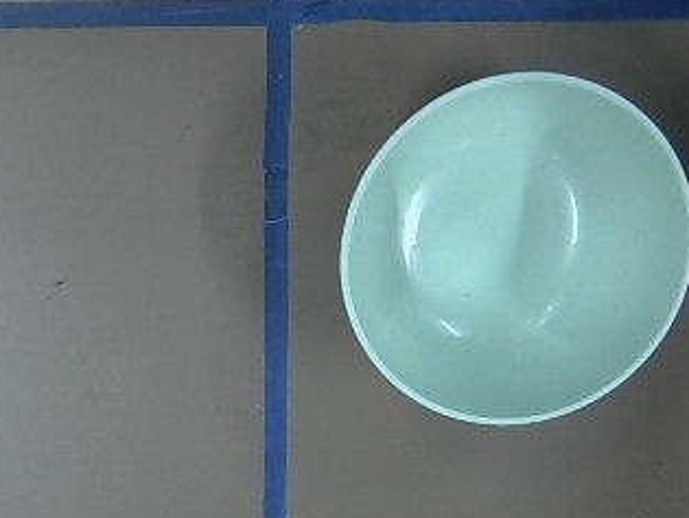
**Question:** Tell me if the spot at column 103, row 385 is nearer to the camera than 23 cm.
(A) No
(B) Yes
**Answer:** (A) No

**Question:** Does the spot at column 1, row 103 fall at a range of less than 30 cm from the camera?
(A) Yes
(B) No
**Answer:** (B) No

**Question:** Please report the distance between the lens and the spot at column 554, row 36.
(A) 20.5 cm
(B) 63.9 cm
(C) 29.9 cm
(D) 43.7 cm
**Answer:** (D) 43.7 cm

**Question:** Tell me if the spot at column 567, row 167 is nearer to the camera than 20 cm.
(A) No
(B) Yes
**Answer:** (A) No

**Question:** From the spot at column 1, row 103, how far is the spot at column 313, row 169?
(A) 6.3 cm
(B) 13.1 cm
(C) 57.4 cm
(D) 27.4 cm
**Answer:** (B) 13.1 cm

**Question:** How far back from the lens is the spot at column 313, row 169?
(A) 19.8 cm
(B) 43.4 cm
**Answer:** (B) 43.4 cm

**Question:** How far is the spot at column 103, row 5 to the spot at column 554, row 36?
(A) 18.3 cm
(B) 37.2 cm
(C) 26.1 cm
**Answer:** (A) 18.3 cm

